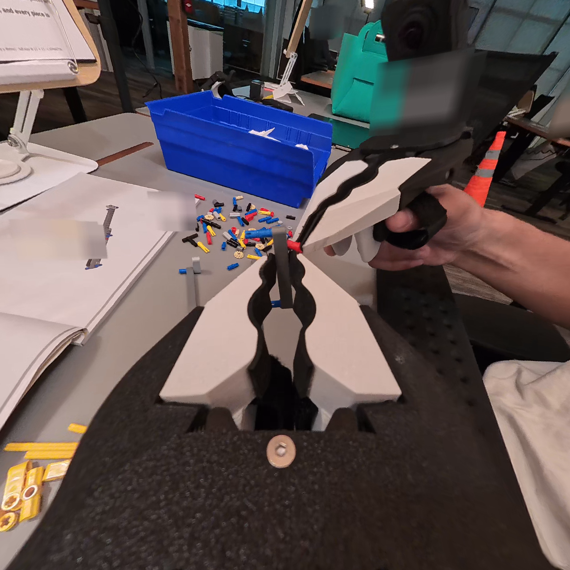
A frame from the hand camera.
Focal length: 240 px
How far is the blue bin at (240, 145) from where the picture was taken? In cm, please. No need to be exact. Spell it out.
thirty-eight centimetres

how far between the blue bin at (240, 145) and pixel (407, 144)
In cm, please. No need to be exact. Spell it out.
twenty-nine centimetres

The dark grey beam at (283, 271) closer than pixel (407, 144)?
yes

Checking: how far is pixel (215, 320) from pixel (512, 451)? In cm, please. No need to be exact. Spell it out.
thirty centimetres

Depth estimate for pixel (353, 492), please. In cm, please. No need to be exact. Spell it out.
four centimetres

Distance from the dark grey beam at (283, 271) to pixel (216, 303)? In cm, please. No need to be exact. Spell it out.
six centimetres

